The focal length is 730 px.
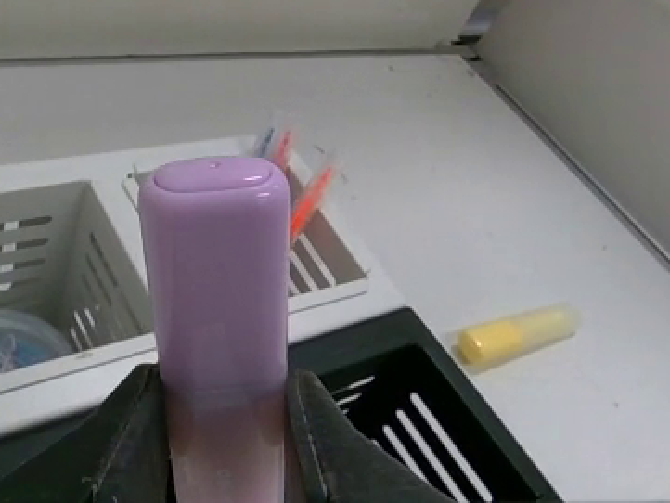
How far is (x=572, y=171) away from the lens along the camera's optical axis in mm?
717

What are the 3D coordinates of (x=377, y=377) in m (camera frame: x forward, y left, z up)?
(0.289, -0.016, -0.050)

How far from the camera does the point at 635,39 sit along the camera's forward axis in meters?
0.744

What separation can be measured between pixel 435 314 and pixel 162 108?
248 millimetres

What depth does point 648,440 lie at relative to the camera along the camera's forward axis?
0.499 meters

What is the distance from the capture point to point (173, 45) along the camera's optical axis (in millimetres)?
607

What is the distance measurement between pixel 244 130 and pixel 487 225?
0.207 meters

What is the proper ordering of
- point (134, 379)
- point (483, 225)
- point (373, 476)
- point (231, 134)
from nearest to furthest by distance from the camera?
point (373, 476) < point (134, 379) < point (231, 134) < point (483, 225)

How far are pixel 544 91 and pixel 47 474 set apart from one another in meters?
0.804

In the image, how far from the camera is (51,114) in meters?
0.486

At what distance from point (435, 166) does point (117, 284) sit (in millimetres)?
402

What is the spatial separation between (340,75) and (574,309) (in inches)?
11.42

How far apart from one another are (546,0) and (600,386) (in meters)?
0.466

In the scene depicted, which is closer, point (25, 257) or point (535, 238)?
point (25, 257)

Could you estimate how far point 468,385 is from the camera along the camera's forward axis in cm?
28.0

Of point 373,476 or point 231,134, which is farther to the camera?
point 231,134

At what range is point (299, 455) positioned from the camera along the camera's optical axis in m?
0.097

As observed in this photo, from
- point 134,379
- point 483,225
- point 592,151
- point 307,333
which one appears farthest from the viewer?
point 592,151

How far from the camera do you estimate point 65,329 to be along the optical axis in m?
0.323

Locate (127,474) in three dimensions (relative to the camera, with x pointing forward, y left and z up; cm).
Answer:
(8.8, 2.6, -2.8)

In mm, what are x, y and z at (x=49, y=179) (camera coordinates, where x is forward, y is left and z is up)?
(266, 108, 27)

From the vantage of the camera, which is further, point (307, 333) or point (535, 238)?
point (535, 238)

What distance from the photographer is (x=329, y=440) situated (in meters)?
0.099
